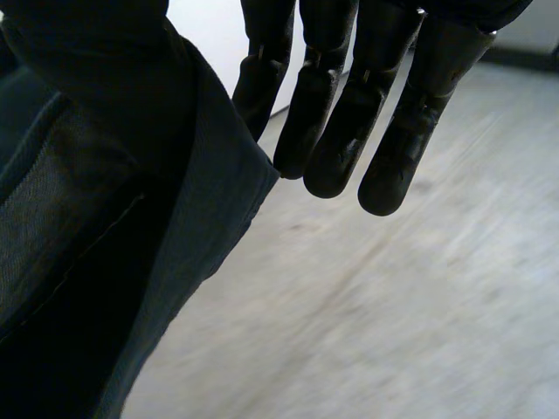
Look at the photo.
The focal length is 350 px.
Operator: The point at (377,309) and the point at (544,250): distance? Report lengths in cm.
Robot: 33.2 centimeters
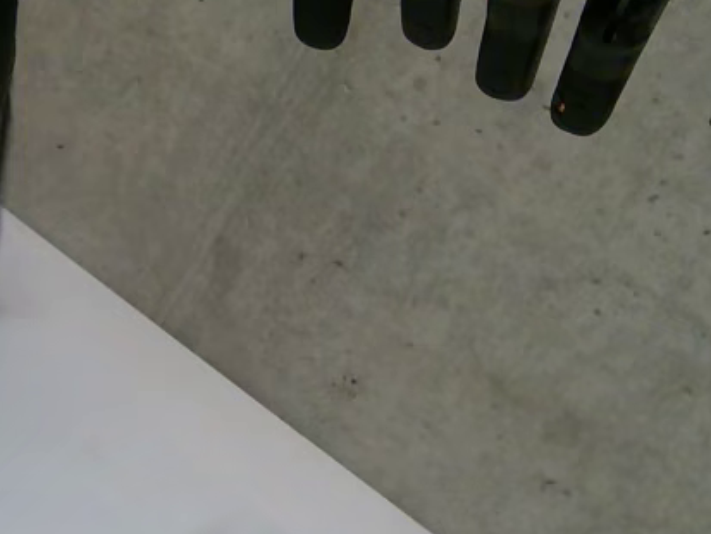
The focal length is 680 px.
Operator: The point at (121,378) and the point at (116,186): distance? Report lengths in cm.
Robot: 25.6 centimeters
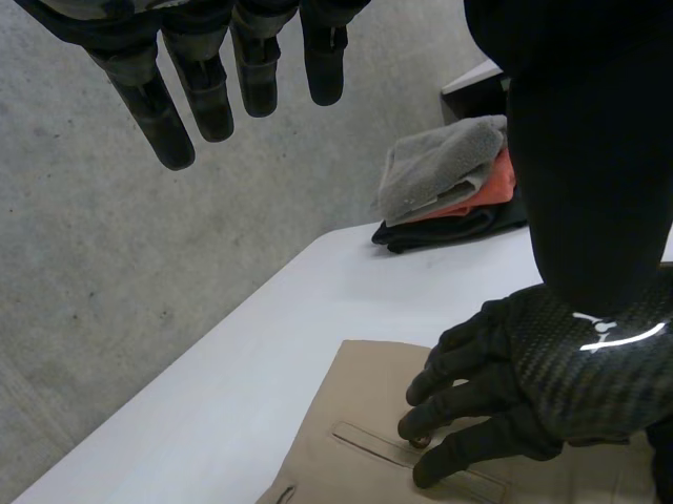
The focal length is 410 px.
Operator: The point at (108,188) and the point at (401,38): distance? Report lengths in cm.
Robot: 120.7 centimeters
